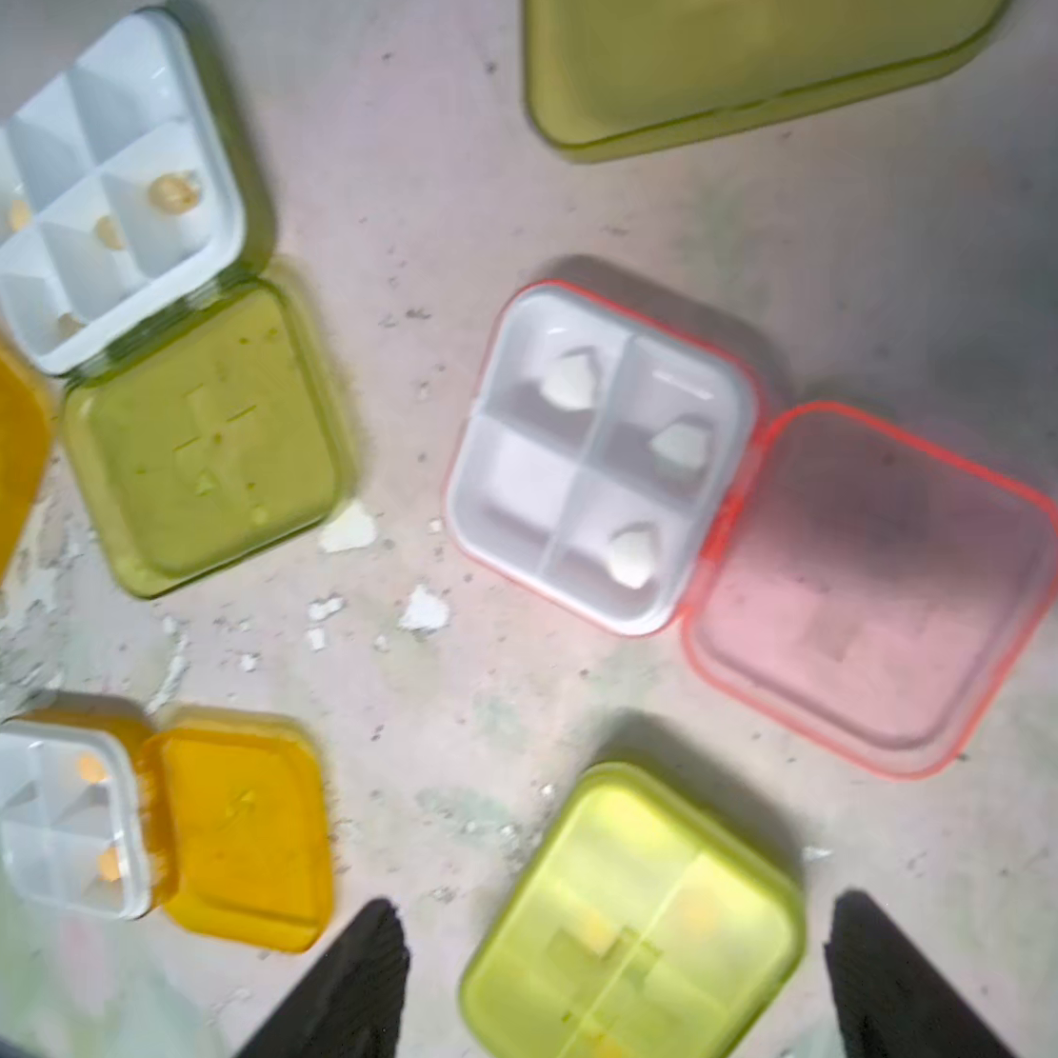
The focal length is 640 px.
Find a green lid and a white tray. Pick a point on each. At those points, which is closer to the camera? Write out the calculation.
Green lid: at (670, 52), depth: about 15.0 cm
White tray: at (118, 124), depth: about 18.1 cm
Compare the depths: 15.0 < 18.1
Answer: green lid
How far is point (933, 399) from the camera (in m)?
0.15
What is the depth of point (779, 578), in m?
0.17
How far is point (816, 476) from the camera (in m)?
0.16
